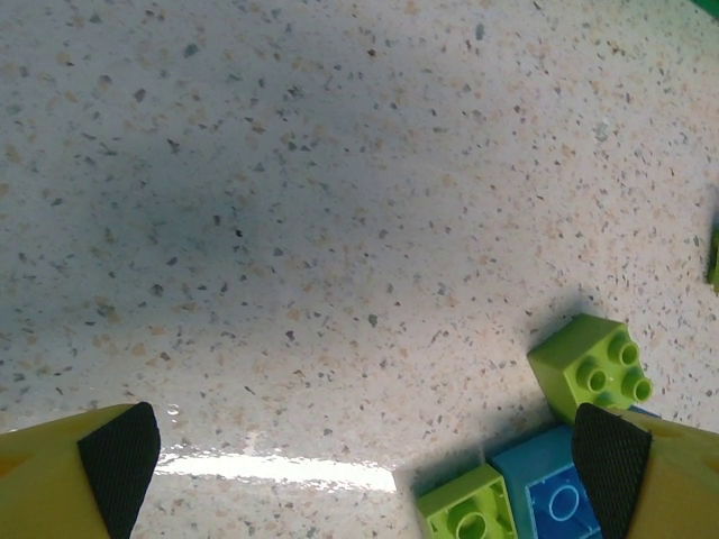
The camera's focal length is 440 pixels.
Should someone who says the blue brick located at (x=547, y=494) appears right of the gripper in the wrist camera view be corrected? no
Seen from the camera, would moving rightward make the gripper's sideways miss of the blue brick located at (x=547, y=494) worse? no
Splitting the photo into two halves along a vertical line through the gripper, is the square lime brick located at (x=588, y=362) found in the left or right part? right
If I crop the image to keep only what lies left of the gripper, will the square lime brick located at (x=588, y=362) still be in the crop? no
